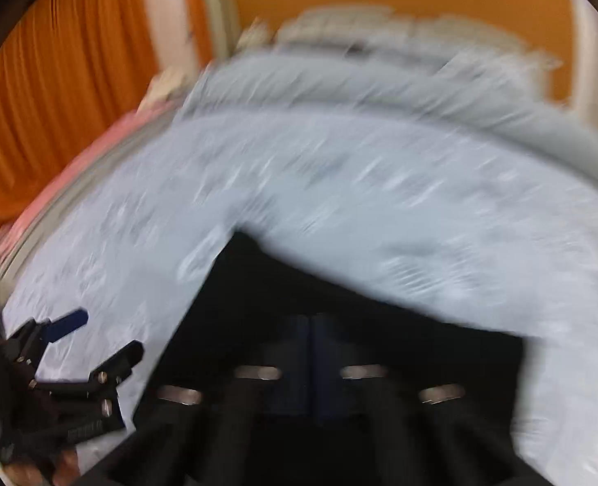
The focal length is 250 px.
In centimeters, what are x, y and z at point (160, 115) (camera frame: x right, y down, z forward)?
(-102.6, -95.4, 149.7)

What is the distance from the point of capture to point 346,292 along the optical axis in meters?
0.255

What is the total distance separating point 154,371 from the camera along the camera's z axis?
0.212 metres

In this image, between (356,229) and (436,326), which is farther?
(356,229)

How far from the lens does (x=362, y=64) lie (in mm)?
696

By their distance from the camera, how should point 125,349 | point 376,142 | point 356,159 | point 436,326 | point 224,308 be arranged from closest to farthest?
point 125,349, point 436,326, point 224,308, point 356,159, point 376,142

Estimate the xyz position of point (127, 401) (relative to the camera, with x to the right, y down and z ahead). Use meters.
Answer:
(-0.193, 0.169, 0.190)

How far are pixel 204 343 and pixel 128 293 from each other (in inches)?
6.72

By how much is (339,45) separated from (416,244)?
3.642 ft

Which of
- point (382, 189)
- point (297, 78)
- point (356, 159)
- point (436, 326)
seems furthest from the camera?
point (297, 78)

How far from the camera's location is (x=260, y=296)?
0.850ft

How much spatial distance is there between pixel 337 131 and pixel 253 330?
1.651 feet

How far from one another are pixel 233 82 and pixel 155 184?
0.631 m

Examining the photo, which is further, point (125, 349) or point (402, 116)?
point (402, 116)

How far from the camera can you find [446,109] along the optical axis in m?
0.565

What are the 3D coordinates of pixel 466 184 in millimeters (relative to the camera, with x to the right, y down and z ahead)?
(289, -109, 365)

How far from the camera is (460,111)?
54.4cm

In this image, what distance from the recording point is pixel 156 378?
20.3 cm

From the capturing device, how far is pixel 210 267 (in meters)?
0.307

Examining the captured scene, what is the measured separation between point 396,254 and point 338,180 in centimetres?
17.7

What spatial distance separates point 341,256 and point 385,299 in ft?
0.245

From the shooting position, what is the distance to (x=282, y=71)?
2.607 feet
